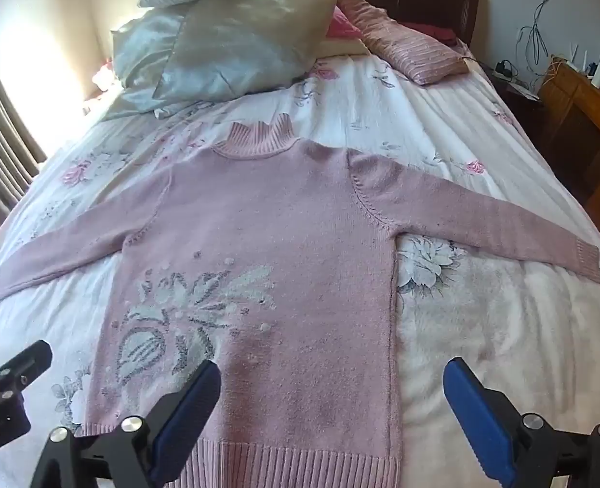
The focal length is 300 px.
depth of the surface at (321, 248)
Somewhere near 42 cm.

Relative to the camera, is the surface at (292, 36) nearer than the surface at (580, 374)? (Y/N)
N

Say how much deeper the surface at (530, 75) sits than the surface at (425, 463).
Depth difference is 102 cm.

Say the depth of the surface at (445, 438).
It's about 27 cm away.

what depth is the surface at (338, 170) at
49 cm from the camera.

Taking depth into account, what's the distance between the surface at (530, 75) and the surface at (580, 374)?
They're about 198 cm apart.

